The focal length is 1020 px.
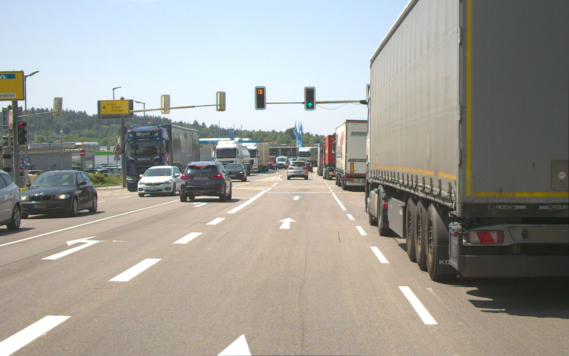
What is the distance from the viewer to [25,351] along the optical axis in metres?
8.21

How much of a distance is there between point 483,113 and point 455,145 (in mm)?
1378

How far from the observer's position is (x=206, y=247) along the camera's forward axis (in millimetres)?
18224

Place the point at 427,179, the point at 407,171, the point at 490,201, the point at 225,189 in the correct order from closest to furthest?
the point at 490,201, the point at 427,179, the point at 407,171, the point at 225,189

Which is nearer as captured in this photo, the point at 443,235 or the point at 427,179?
the point at 443,235

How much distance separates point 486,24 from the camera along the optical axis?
10.1 m

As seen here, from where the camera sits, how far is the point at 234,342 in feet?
29.0

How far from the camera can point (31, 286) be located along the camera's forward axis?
1238 cm

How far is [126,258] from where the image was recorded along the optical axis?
52.6 feet

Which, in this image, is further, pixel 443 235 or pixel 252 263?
pixel 252 263

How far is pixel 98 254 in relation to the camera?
16399 millimetres

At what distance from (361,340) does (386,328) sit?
65cm

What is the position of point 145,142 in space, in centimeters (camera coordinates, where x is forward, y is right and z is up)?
(6409, -862, 200)

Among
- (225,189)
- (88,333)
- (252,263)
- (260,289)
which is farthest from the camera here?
(225,189)

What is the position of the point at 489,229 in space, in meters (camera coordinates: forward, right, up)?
(12.39, 2.52, -0.66)

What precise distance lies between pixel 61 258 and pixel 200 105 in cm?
5496

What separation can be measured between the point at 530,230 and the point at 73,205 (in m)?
18.1

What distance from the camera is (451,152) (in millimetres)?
11848

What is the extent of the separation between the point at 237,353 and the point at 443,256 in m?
5.46

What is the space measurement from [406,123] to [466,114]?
718cm

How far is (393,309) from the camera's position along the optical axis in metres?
10.9

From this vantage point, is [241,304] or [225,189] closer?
[241,304]

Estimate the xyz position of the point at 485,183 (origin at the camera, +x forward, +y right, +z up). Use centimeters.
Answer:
(1009, 202, -9)
